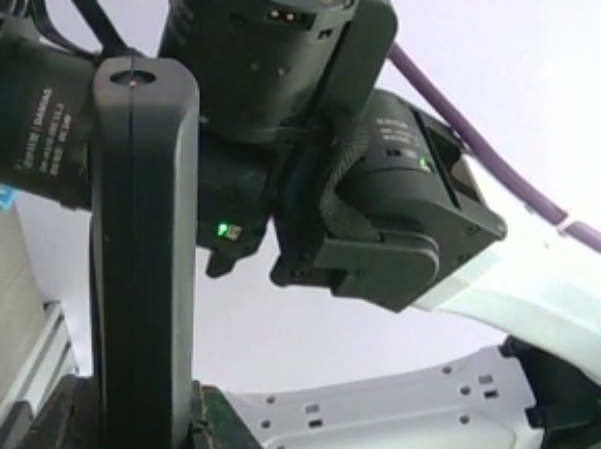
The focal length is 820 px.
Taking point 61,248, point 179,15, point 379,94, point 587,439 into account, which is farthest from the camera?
point 61,248

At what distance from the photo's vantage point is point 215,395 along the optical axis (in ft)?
0.42

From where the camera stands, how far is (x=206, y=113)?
10.68 inches

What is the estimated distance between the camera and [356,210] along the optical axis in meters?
0.31

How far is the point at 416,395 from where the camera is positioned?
1.628 feet

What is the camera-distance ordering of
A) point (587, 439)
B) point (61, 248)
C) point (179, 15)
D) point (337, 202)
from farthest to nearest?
point (61, 248) → point (587, 439) → point (337, 202) → point (179, 15)

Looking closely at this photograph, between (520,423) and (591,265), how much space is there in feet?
0.41

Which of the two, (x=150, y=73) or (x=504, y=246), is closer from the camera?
(x=150, y=73)

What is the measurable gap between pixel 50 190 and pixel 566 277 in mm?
234

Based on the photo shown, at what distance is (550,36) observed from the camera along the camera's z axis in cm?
79.2

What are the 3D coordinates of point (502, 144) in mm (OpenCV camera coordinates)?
(184, -73, 809)

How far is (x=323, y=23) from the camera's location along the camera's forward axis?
252mm

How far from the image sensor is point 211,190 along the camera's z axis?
29.4 cm

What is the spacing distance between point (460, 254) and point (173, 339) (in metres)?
0.25

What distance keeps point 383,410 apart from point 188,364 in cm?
40.3

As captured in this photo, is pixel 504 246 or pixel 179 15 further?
pixel 504 246

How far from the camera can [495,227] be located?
343mm

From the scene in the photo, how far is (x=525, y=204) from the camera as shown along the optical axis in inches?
15.37

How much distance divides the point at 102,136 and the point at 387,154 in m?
0.24

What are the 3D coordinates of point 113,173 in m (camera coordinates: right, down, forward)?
(-0.021, -0.006, 0.091)

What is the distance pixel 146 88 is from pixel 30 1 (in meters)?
0.22

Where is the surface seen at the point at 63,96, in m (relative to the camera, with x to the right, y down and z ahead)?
(-0.084, -0.046, 0.284)
